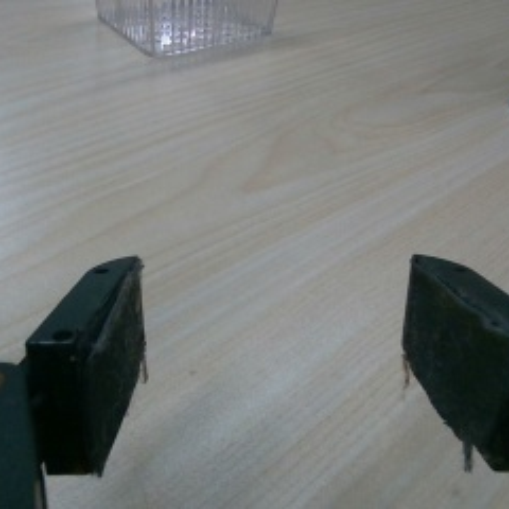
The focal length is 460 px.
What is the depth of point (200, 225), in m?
0.178
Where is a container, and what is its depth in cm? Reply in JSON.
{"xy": [172, 26], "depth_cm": 27.0}
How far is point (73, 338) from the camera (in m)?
0.067
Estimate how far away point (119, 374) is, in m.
0.083
